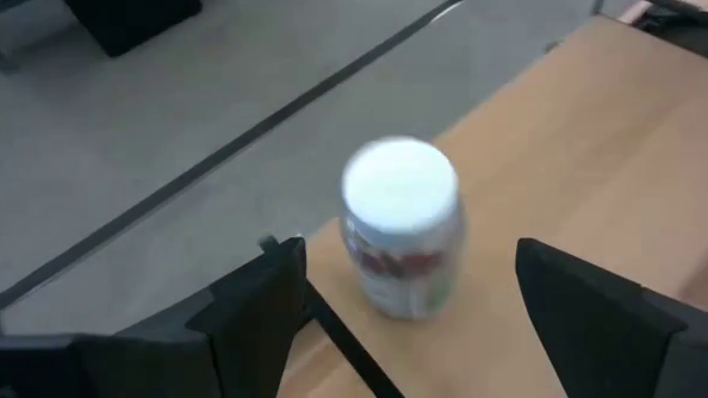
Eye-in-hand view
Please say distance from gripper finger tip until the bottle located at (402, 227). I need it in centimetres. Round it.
Approximately 5 centimetres
